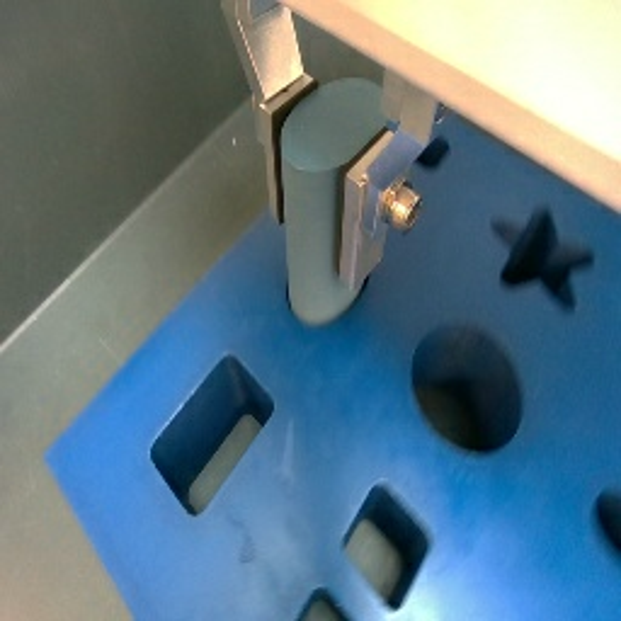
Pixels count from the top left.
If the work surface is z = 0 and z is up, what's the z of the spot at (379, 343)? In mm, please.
It's 47 millimeters up.
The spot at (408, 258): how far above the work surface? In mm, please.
Its height is 47 millimeters.
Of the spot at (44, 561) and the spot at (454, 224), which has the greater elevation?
It's the spot at (454, 224).
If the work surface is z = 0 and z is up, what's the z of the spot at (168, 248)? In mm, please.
It's 0 millimeters up.
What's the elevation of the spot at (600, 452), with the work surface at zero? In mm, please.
Its height is 46 millimeters.
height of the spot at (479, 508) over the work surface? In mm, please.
Its height is 46 millimeters.
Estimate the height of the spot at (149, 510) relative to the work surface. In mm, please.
It's 48 millimeters up.
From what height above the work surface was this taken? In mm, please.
It's 185 millimeters up.
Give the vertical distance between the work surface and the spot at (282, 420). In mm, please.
Its height is 48 millimeters.
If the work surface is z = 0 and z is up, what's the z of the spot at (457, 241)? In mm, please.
It's 47 millimeters up.
